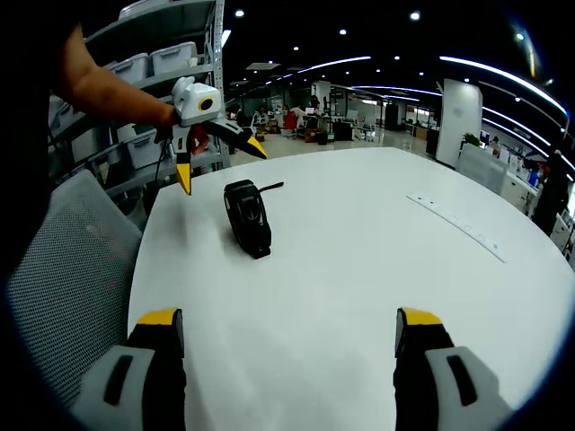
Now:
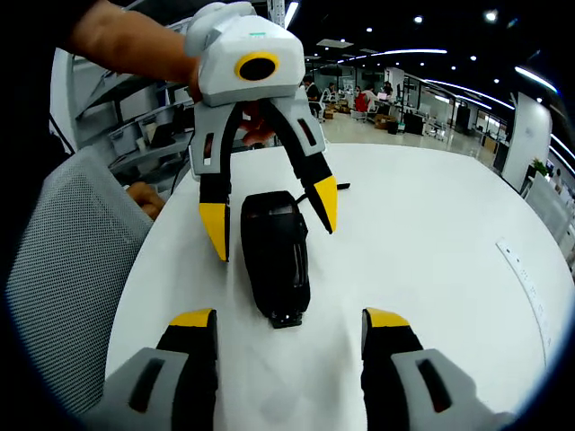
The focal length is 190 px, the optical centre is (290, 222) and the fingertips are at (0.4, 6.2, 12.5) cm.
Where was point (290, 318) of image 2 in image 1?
[262, 250]
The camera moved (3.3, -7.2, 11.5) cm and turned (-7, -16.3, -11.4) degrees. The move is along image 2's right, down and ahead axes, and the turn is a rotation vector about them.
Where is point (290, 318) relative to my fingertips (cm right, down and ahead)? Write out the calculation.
Match in image 1: (262, 250)
Lens distortion: too large to triangulate
Depth ≈ 13.3 cm
Right of the camera ≈ 0.0 cm
Down from the camera ≈ 7.4 cm
From the fingertips = (right, down, depth) - fingertips = (0.0, 7.4, 13.3) - (0.4, 6.2, 12.5) = (-0.4, 1.2, 0.8) cm
Between the fingers? maybe
